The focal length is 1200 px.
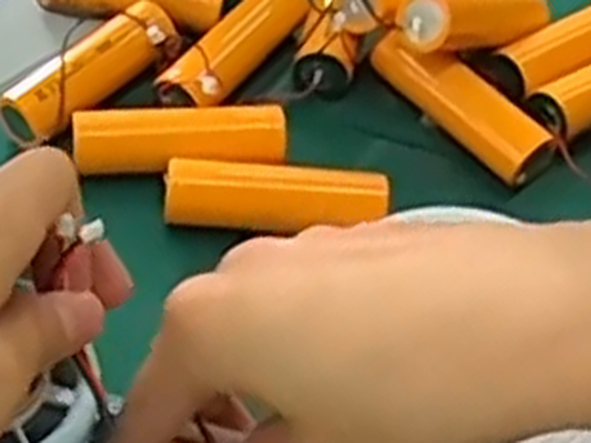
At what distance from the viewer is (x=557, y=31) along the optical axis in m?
0.499

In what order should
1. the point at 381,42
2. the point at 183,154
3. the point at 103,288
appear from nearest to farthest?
the point at 103,288 < the point at 183,154 < the point at 381,42

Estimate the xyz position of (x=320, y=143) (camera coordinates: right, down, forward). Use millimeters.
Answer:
(9, -28, 446)

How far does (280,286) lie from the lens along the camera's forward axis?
257 mm

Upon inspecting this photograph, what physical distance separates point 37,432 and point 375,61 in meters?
0.215

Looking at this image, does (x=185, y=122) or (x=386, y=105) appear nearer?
(x=185, y=122)

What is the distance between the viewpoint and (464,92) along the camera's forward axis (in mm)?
434

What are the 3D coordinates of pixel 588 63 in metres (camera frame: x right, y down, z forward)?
(0.114, -0.062, 0.497)

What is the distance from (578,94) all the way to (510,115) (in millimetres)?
83

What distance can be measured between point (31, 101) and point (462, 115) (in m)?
0.150

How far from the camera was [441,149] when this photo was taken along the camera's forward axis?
43.7 centimetres

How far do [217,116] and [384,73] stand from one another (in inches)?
2.98

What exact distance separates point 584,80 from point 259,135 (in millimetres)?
159

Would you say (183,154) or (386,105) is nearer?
(183,154)

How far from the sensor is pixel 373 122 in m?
0.447

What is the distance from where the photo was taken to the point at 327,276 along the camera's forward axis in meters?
0.252

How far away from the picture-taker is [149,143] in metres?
0.396

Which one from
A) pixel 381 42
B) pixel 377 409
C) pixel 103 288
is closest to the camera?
pixel 377 409

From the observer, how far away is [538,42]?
0.506m

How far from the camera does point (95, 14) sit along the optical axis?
1.475ft

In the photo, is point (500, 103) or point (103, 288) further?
point (500, 103)

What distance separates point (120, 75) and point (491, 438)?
225 mm

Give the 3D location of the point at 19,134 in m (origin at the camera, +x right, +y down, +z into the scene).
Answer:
(-0.095, -0.031, 0.406)
